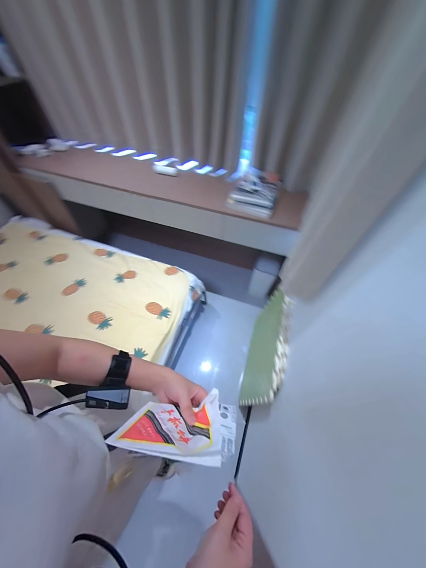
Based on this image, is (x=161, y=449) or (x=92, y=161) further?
(x=92, y=161)

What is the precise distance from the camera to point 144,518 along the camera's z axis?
926 mm

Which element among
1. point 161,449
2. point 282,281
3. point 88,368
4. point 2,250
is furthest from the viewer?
point 2,250

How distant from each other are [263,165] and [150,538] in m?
1.995

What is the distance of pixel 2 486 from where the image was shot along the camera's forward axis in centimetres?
15.8

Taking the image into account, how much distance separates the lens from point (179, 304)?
3.572 ft

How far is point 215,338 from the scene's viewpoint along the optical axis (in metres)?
1.635

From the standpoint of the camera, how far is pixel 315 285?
617mm

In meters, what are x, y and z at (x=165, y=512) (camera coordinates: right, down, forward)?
(-0.228, 1.089, 0.921)

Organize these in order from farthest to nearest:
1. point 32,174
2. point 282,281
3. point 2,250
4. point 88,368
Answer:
point 2,250 > point 32,174 > point 282,281 > point 88,368

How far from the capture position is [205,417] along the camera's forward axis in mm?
304

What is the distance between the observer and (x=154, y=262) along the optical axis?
4.078 ft

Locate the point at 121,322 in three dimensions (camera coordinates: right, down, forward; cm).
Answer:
(-48.4, 20.2, 101.9)

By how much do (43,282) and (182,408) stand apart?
1.280 m

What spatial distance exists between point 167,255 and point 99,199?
2.689ft

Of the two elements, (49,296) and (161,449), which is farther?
(49,296)

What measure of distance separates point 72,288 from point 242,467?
1.282 meters

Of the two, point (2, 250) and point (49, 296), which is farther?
point (2, 250)

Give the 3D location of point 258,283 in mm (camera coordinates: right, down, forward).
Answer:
(405, -6, 1709)

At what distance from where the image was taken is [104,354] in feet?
1.206

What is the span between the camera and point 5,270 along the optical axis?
3.884 ft

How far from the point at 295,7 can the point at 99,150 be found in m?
1.189

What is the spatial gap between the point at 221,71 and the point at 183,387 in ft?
4.488
